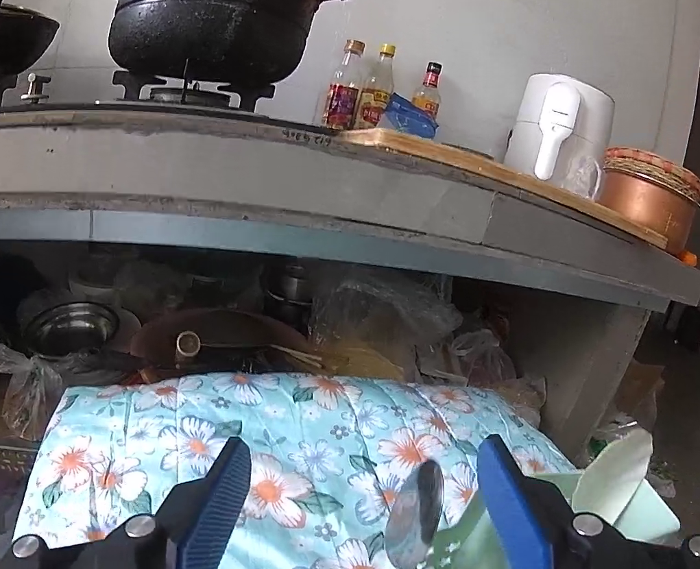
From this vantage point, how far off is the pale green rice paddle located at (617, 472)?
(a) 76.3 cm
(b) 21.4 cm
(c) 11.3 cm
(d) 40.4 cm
b

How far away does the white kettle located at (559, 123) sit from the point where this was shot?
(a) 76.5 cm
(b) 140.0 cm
a

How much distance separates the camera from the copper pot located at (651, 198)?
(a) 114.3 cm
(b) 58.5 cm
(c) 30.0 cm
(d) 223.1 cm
b

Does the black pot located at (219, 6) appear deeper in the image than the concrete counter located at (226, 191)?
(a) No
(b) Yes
b

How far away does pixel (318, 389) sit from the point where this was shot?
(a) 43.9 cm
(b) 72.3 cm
a

